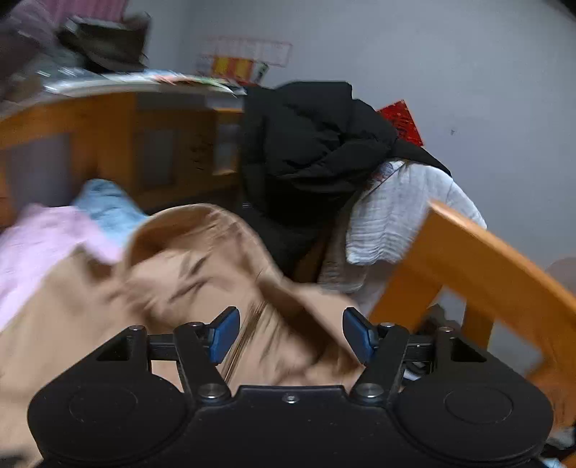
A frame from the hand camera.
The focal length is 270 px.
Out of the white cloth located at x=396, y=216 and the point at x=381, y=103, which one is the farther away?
The point at x=381, y=103 is further away.

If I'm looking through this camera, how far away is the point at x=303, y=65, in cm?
163.6 cm, roughly.

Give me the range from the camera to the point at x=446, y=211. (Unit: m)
0.188 m from the camera.

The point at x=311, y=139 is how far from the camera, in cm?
50.5 cm from the camera.

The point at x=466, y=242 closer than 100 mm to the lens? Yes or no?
no

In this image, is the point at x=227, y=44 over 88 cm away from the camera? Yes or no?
yes

